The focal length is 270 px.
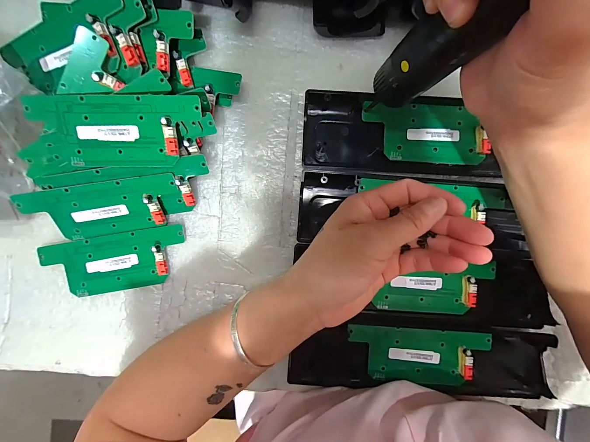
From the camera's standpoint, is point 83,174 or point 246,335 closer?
point 246,335

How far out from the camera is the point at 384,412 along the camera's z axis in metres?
0.197

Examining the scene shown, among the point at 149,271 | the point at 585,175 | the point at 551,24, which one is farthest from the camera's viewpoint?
the point at 149,271

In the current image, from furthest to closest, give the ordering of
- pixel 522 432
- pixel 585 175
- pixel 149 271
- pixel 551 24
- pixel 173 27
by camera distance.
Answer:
pixel 149 271
pixel 173 27
pixel 522 432
pixel 585 175
pixel 551 24

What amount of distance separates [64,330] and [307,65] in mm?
349

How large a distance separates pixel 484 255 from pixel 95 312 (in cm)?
33.1

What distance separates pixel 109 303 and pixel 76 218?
8.6 cm

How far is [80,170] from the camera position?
23.0 cm

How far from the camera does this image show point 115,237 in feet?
0.831

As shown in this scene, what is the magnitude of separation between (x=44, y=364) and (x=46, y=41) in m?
0.299

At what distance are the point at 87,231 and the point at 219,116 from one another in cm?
16.5

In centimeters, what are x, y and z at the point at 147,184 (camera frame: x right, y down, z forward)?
(-13.2, -3.3, 23.8)

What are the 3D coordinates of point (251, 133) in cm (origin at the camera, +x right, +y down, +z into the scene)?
(-4.2, -8.5, 25.8)

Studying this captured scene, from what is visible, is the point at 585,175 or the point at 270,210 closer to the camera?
the point at 585,175

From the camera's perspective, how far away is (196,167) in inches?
9.12

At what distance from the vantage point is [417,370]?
25.6 cm

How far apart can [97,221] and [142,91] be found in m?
0.124

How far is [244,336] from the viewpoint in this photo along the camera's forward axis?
0.595 ft

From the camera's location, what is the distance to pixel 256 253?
26.4 cm

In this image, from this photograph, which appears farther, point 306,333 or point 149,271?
point 149,271

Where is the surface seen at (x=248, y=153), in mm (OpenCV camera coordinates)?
(-45, -66, 259)

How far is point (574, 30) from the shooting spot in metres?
0.082

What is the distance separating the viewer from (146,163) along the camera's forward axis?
8.86 inches
